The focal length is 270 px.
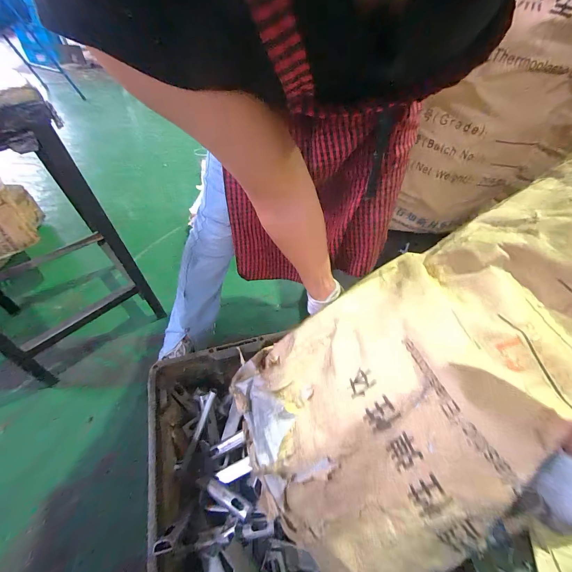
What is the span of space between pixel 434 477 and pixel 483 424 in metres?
0.081

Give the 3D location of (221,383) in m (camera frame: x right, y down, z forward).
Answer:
(-0.164, 0.247, 0.696)

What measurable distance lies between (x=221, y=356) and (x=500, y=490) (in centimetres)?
53.3

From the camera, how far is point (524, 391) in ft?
0.992

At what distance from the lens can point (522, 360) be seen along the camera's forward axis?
1.030 ft

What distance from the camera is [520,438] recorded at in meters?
0.260

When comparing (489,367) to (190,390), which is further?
(190,390)

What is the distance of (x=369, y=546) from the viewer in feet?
1.110

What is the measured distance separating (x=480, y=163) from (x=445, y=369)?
1.623 feet

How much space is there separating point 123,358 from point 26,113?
0.618 meters

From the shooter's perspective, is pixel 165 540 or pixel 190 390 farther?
pixel 190 390

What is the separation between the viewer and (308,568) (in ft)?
1.538

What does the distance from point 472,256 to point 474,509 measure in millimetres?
302

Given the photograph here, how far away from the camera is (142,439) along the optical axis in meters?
0.645

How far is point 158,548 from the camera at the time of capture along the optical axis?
41.7 centimetres

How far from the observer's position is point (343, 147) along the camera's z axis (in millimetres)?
436

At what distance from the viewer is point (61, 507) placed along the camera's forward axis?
56.3cm

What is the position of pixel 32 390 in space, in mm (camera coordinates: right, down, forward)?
(-637, 263, 691)

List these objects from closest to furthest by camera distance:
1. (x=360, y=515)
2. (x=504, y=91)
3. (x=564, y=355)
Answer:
(x=564, y=355), (x=360, y=515), (x=504, y=91)

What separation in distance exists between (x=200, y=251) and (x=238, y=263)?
84 millimetres

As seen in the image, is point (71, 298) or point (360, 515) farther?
point (71, 298)

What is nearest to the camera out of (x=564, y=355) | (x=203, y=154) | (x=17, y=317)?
(x=564, y=355)

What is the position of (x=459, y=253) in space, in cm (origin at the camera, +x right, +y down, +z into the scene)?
(25.8, -4.8, 41.0)
